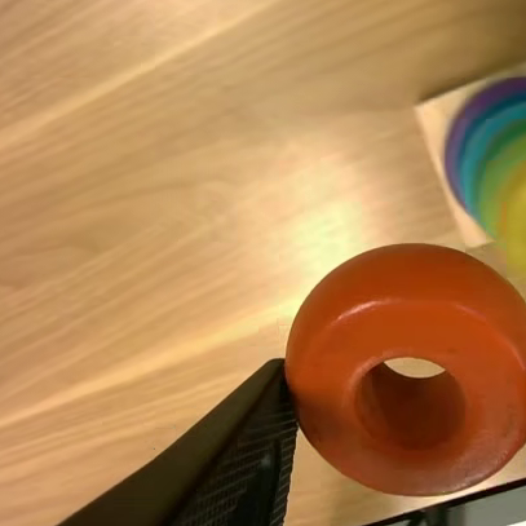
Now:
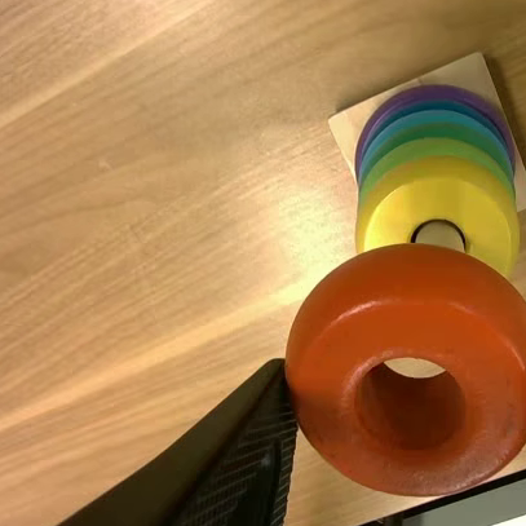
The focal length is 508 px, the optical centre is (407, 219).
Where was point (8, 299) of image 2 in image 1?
[77, 275]
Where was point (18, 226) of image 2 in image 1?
[93, 203]
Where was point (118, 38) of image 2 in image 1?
[207, 19]
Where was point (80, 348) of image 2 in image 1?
[145, 326]
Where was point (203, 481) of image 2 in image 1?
on the gripper
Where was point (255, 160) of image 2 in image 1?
[334, 146]
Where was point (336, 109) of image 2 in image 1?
[421, 97]
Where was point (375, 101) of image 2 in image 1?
[463, 91]
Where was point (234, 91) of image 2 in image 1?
[319, 76]
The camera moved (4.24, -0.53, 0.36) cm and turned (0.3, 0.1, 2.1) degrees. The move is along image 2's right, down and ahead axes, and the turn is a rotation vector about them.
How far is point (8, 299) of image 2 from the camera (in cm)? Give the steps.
Same point in image 1: (77, 275)
Lens distortion: too large to triangulate
Depth by eye ≈ 31.6 cm
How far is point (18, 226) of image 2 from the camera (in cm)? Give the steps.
Same point in image 1: (93, 203)
Lens distortion: too large to triangulate
Depth by eye ≈ 30.0 cm
